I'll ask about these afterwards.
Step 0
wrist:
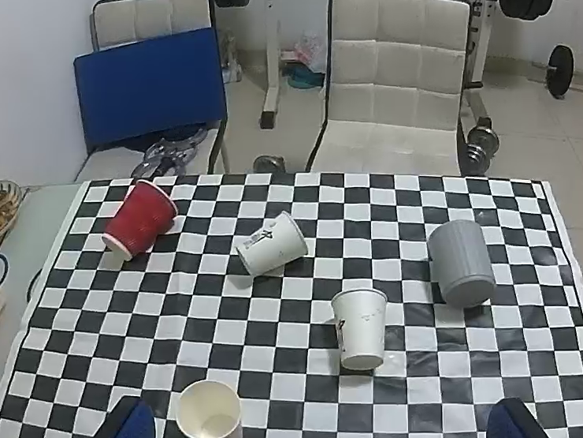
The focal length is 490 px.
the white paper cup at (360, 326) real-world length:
11.2 centimeters
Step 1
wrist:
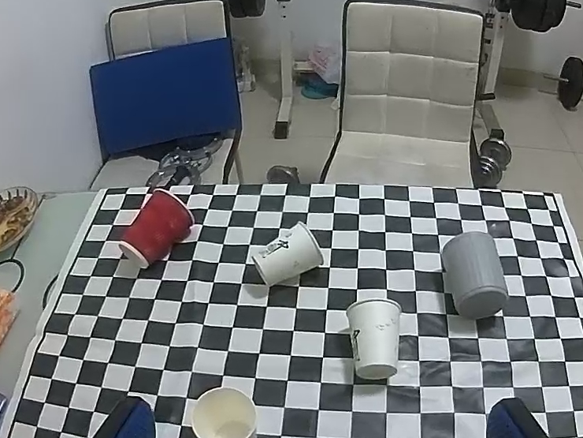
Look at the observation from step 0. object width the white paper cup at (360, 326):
6.1 centimeters
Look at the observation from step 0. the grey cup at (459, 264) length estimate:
12.6 centimeters
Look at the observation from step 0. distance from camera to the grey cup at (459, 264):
64.3 centimeters
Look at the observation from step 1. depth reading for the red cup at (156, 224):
73.0 centimeters
